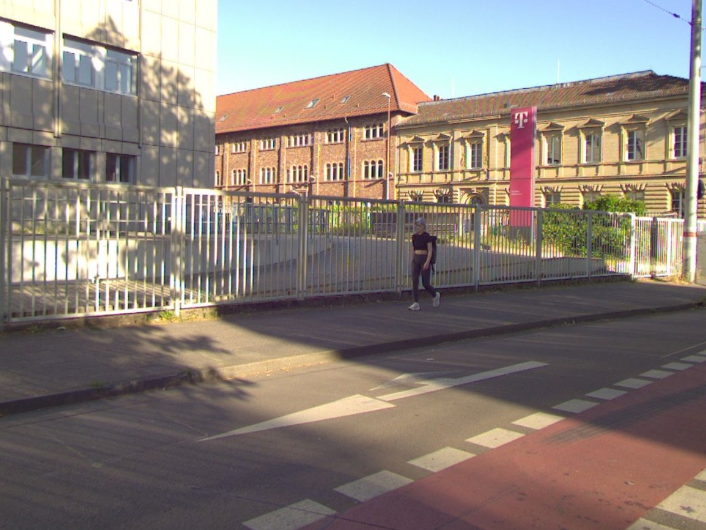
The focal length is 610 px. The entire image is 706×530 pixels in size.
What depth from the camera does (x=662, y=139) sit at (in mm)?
42421

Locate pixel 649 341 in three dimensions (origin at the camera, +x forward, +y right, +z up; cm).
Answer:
(946, 428, -106)

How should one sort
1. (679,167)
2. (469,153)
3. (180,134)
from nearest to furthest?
(180,134)
(679,167)
(469,153)

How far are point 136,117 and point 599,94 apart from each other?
3254 centimetres

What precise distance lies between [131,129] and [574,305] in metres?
24.8

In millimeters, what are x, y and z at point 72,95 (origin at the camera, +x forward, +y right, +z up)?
(27741, -13590, 7895)

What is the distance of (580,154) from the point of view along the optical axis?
4558cm

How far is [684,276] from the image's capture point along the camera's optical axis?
19356 mm

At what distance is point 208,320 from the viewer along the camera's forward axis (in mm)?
9066

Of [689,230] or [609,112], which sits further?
[609,112]

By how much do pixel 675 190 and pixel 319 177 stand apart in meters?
30.5

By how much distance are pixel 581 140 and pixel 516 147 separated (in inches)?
813

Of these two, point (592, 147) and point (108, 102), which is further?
point (592, 147)

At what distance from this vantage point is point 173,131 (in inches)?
1281

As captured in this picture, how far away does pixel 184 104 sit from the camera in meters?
33.1

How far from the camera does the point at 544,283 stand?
16.0 metres

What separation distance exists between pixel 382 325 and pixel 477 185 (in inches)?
1677

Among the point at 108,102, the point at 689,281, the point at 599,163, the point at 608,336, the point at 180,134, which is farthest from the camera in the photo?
the point at 599,163

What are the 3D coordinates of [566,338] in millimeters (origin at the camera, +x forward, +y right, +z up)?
(9558, 3164, -1040)

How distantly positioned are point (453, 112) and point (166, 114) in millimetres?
27684

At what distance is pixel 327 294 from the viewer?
11.3 m

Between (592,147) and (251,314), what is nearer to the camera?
(251,314)

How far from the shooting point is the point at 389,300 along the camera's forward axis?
39.6 feet
